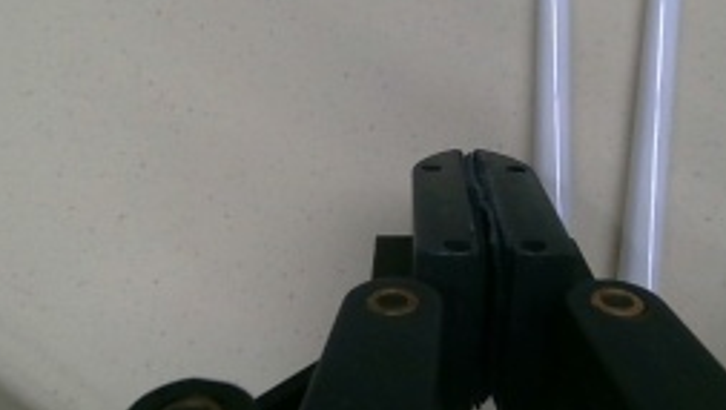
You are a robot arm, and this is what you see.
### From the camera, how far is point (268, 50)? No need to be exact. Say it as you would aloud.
seventeen centimetres

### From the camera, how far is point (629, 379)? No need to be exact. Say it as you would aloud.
six centimetres

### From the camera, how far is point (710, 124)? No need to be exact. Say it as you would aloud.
fifteen centimetres

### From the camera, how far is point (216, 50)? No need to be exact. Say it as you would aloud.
seventeen centimetres

